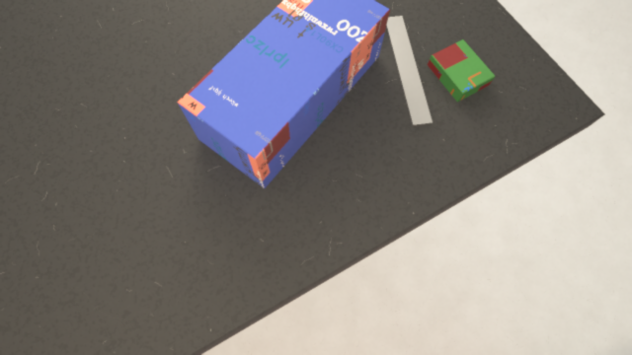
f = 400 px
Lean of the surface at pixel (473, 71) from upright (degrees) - 90°
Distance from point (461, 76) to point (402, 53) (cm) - 6.4 centimetres
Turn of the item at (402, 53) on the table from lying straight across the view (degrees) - 82°
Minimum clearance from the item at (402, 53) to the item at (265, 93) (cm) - 1.6 centimetres
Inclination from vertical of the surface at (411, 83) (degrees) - 90°
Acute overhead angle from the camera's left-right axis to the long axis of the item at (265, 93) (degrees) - 53°
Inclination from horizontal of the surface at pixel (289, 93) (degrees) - 0°
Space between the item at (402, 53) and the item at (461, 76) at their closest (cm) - 1.2 centimetres
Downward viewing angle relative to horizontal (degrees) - 69°
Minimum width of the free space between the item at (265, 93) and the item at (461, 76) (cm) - 4.9 centimetres
